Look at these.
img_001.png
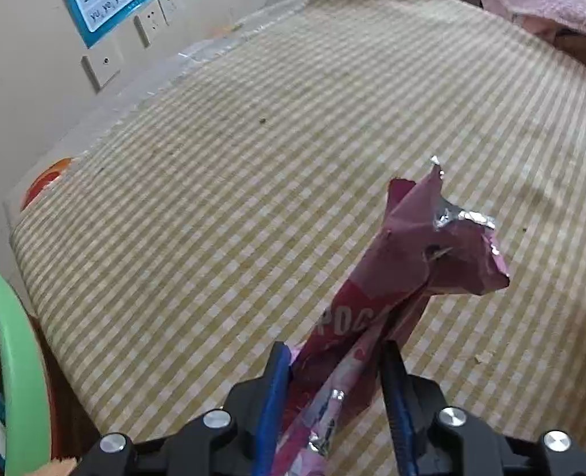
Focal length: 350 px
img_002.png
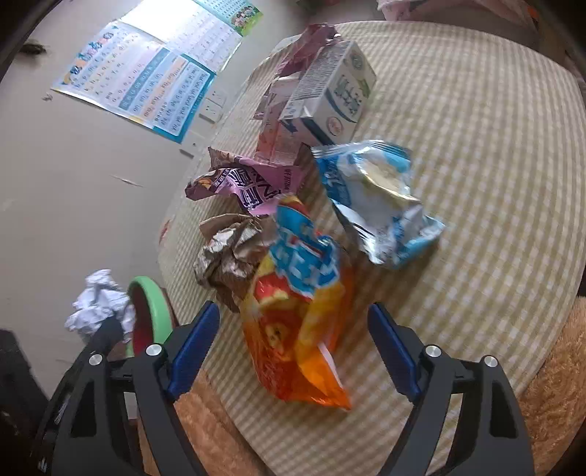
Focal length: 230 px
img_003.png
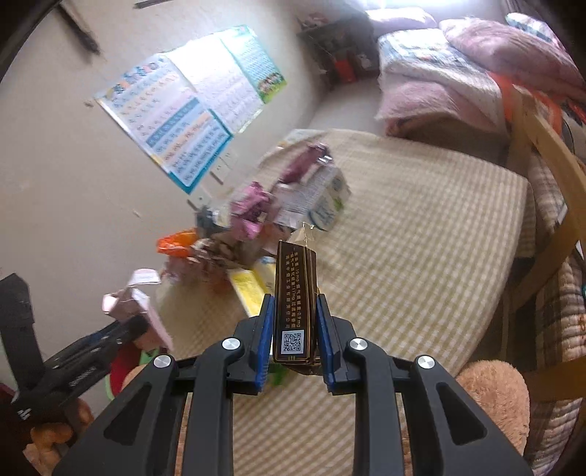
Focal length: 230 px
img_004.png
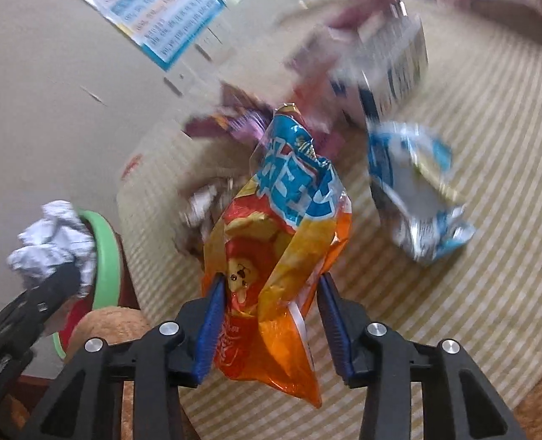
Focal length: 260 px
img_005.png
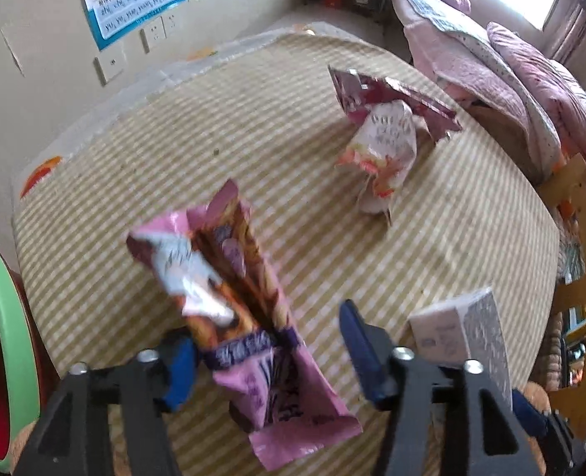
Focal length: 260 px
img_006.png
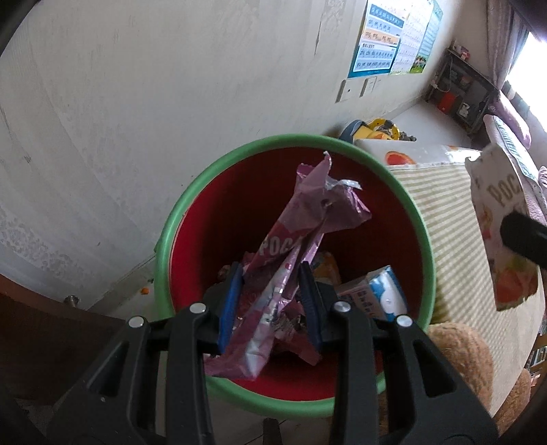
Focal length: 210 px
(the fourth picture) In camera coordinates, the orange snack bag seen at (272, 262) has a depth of 105 millimeters.
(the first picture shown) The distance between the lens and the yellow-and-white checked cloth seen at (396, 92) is 248 millimeters.
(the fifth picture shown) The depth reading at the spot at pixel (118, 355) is 121 millimeters.
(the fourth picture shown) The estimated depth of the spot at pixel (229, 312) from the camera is 109 millimeters.
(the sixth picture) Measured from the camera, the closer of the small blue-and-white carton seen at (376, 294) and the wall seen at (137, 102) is the small blue-and-white carton.
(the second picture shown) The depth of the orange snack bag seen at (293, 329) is 124 millimeters.
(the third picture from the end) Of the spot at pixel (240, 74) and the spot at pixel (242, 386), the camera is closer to the spot at pixel (242, 386).
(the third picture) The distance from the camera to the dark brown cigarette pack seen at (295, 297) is 112 millimeters.
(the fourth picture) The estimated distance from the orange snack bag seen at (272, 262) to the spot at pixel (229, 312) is 31 millimeters.
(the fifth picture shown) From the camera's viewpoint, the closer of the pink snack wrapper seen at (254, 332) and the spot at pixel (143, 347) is the pink snack wrapper seen at (254, 332).
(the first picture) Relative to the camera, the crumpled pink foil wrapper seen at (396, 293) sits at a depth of 97 millimeters.
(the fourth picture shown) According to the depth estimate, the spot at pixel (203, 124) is 197 millimeters from the camera.
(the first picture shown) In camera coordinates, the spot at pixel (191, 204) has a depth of 213 millimeters.
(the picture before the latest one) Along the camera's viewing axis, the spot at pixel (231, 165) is 183 millimeters out.
